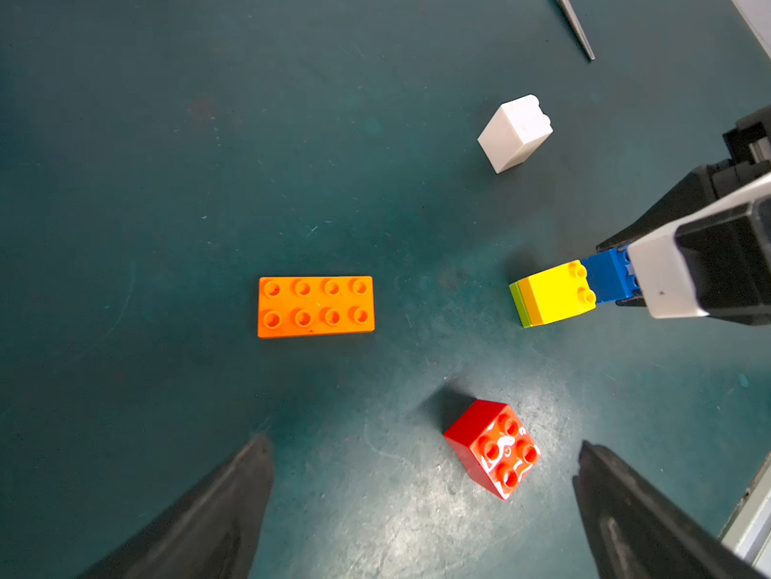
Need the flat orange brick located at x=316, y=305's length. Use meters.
0.063 m

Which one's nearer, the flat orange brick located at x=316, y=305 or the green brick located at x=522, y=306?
the flat orange brick

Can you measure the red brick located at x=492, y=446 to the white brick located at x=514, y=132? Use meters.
0.191 m

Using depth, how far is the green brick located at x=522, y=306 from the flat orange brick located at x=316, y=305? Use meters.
0.136 m

